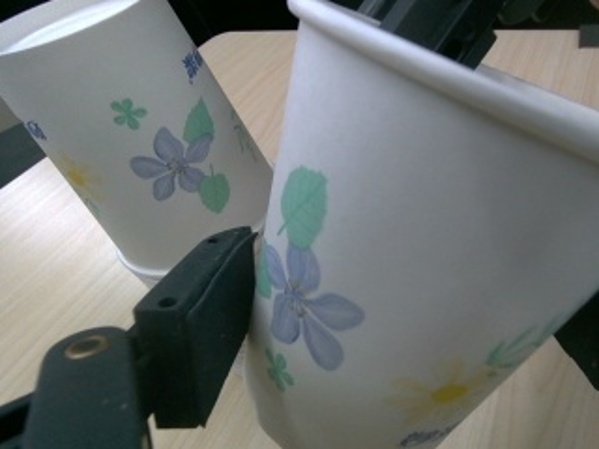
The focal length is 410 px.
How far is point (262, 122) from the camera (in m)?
0.41
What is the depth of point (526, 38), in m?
0.42
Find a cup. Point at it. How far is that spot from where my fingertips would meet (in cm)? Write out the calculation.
Where the fingertips would meet: pixel (392, 251), depth ≈ 11.4 cm
Cup: pixel (90, 64), depth ≈ 10.3 cm
Forward = object depth − fingertip depth = 10.3 − 11.4 = -1.1 cm
Right of the fingertips ≈ -7.8 cm
Down from the fingertips ≈ -4.8 cm
Straight-line distance = √(forward² + right² + down²) = √((-1.1)² + (-7.8)² + (-4.8)²) = 9.2 cm
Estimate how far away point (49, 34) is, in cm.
11.2
